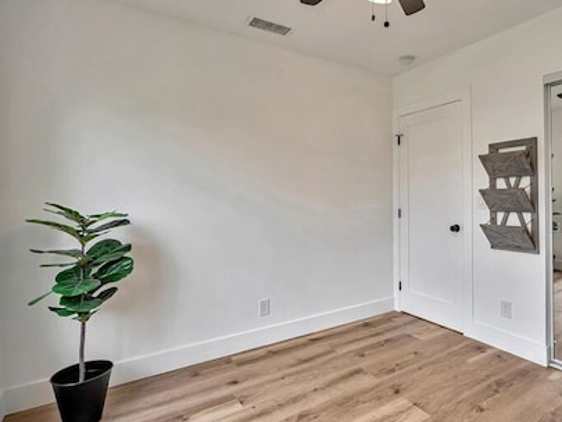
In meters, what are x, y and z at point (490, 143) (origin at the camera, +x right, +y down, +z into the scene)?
(1.79, -0.57, 2.73)

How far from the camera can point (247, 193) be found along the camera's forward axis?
3147 millimetres

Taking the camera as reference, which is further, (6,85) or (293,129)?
(293,129)

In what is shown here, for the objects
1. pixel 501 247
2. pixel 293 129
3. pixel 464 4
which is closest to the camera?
pixel 464 4

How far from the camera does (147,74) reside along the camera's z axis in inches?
110

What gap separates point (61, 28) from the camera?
2.58 meters

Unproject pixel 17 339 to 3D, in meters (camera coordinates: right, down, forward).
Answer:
(-1.56, 0.77, 2.57)

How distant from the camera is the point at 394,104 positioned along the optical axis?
3.76m

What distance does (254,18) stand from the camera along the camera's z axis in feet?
9.02

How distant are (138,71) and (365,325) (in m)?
2.96

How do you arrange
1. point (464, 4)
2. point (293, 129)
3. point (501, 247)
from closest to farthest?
1. point (464, 4)
2. point (501, 247)
3. point (293, 129)

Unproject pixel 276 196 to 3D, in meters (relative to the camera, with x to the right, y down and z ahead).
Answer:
(-0.01, -0.14, 3.25)

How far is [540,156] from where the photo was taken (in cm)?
237

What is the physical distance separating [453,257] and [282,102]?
2180mm

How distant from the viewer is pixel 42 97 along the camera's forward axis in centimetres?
256

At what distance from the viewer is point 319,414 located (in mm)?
2186

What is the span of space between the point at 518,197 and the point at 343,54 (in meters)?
2.04

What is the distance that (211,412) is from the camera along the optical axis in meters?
2.34

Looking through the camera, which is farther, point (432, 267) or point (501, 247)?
point (432, 267)

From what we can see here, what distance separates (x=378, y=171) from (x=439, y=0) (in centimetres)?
183

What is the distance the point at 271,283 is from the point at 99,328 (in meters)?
1.26

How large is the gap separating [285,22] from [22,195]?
2.13 metres
